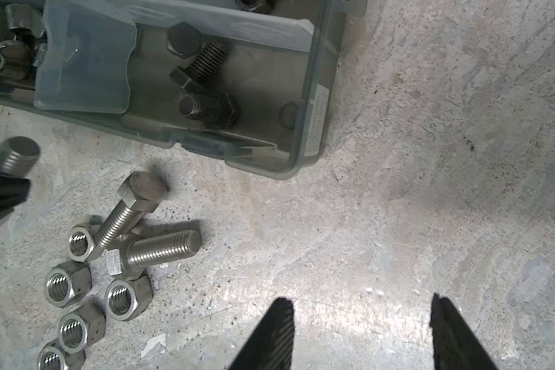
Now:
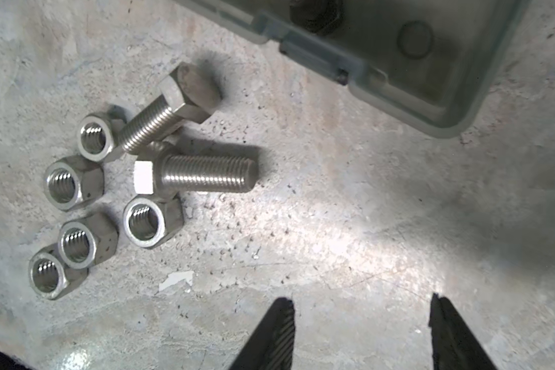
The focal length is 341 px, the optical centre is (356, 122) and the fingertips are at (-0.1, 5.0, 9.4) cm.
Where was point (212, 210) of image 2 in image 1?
[173, 279]
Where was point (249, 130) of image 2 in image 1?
[191, 209]
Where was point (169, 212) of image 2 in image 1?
[139, 287]
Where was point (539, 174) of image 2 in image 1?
[393, 188]
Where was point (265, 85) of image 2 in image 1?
[197, 173]
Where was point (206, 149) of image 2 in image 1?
[162, 231]
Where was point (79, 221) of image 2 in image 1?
[73, 313]
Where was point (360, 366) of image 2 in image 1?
out of view
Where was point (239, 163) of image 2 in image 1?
[183, 234]
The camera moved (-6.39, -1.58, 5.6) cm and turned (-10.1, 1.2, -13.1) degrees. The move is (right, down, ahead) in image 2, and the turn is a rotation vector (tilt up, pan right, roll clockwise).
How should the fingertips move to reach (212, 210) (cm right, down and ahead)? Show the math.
Same point in image 1: (173, 279)
Lens distortion: small
Corrected for the turn = (173, 279) rotated by (10.1, -1.2, 13.1) degrees = (150, 170)
Parallax in x = 150 − 212 = -62 px
Pixels from centre = 150 − 356 = -206 px
Depth = (focal length × move right − pixels from centre × move ahead) / parallax = (341 × (-6.39) − (-206) × 5.6) / (-62) = (-2178.99 − (-1153.6)) / (-62) = -1025.39 / (-62) = 16.5 cm
Right of the camera ≈ -7.1 cm
Down from the camera ≈ 4.0 cm
From the fingertips = (right, down, depth) − fingertips = (-7.1, 4.0, 16.5) − (-0.1, 5.0, 9.4) = (-7.0, -1.0, 7.1) cm
Between the fingers? no
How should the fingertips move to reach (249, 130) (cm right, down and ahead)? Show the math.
Same point in image 1: (191, 209)
Lens distortion: small
Corrected for the turn = (191, 209) rotated by (10.1, -1.2, 13.1) degrees = (177, 109)
Parallax in x = 177 − 249 = -72 px
Pixels from centre = 177 − 356 = -179 px
Depth = (focal length × move right − pixels from centre × move ahead) / parallax = (341 × (-6.39) − (-179) × 5.6) / (-72) = (-2178.99 − (-1002.4)) / (-72) = -1176.59 / (-72) = 16.3 cm
Right of the camera = (x − centre x) × depth / focal length = (249 − 356) × 16.3 / 341 = -5.1 cm
Down from the camera = (y − centre y) × depth / focal length = (130 − 122) × 16.3 / 341 = 0.4 cm
From the fingertips = (right, down, depth) − fingertips = (-5.1, 0.4, 16.3) − (-0.1, 5.0, 9.4) = (-5.0, -4.6, 6.9) cm
Between the fingers? no
